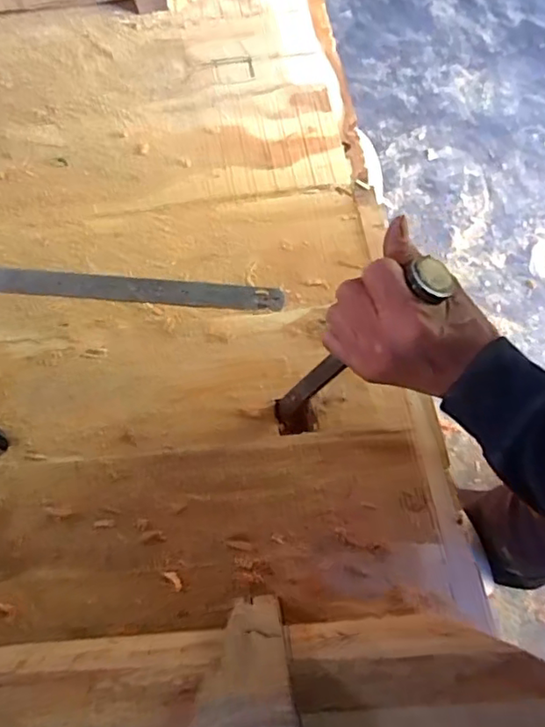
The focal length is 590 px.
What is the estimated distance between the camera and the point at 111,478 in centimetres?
54.2

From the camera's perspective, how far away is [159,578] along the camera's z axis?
1.691 feet

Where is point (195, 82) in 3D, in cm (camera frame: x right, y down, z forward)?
(-9.6, -34.2, 71.1)

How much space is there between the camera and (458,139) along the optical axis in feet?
5.07

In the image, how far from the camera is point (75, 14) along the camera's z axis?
28.95 inches

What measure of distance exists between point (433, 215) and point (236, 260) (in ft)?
3.15

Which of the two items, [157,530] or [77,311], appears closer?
[157,530]

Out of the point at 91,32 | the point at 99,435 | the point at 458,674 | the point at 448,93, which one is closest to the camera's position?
the point at 458,674

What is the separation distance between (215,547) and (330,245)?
0.34 m

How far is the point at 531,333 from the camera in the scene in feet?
4.46

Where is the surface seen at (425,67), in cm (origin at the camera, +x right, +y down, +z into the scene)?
(40.5, -80.0, 162.9)

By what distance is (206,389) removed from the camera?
1.905 feet

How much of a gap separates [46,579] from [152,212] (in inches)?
15.31

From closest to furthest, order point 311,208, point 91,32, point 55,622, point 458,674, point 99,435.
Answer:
1. point 458,674
2. point 55,622
3. point 99,435
4. point 311,208
5. point 91,32

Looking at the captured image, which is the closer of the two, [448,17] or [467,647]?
[467,647]

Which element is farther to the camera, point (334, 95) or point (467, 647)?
point (334, 95)

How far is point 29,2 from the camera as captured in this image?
0.72 metres

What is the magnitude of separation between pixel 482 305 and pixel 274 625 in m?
1.11

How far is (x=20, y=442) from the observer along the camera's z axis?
55.1cm

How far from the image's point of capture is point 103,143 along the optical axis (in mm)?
671

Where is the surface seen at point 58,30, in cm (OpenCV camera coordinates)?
(-27.5, -42.5, 72.9)

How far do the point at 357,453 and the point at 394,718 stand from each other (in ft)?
0.80

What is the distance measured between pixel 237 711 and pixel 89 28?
2.528 feet
